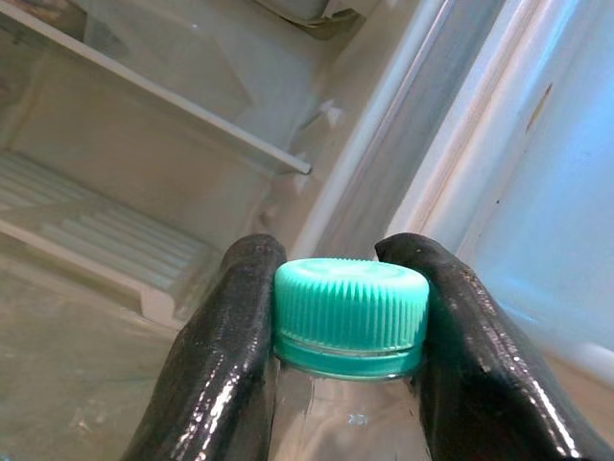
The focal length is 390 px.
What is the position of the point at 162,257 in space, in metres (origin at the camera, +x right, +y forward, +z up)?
(-0.154, 0.416, -0.032)

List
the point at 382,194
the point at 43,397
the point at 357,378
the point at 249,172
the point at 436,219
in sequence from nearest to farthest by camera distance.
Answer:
the point at 357,378, the point at 436,219, the point at 382,194, the point at 43,397, the point at 249,172

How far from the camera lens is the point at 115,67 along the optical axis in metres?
0.34

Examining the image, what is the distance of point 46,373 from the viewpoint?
34.5 centimetres

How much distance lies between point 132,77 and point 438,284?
35.3 cm

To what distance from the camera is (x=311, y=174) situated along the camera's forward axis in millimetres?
350

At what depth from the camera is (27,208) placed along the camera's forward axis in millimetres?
372

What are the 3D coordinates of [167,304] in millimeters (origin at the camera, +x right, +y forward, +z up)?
(-123, 343, -69)

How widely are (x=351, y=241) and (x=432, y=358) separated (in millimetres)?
161

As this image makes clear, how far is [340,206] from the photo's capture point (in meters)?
0.26

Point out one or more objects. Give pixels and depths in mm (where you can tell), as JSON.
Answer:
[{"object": "ribbed teal cap", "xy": [351, 305], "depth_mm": 65}, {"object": "clear bottle", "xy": [345, 417]}]

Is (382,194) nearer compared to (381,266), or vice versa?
(381,266)

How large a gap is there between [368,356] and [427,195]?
110 mm

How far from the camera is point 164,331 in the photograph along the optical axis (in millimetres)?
351

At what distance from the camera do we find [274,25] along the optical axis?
0.56m

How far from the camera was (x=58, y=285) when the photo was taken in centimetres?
33.6

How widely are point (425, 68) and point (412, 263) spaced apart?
19.1cm

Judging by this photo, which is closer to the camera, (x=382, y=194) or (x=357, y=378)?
(x=357, y=378)
